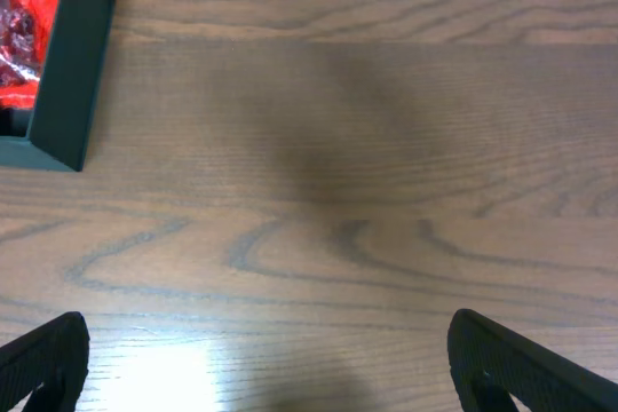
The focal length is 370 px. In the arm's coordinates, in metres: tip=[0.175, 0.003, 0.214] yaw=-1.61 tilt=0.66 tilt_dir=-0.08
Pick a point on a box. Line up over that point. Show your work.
Box: at (48, 147)
Spot straight below the gripper: (255, 306)
Gap right in the picture ≈ -0.158 m
Gap up in the picture ≈ 0.117 m
Picture right, in the arm's axes = (cos(yaw), sin(yaw)) = (cos(-1.61), sin(-1.61)) = (-0.039, -0.999)
Picture up, in the arm's axes = (-sin(yaw), cos(yaw)) = (0.999, -0.039)
Move = gap right * picture right + gap up * picture up = -0.158 * (-0.039, -0.999) + 0.117 * (0.999, -0.039) = (0.123, 0.153) m
New position = tip + move = (0.175, 0.003) + (0.123, 0.153) = (0.298, 0.156) m
Distance to move = sqrt(0.123^2 + 0.153^2) = 0.196 m
Lined up already (within 0.02 m)? 0.196 >= 0.02, so no
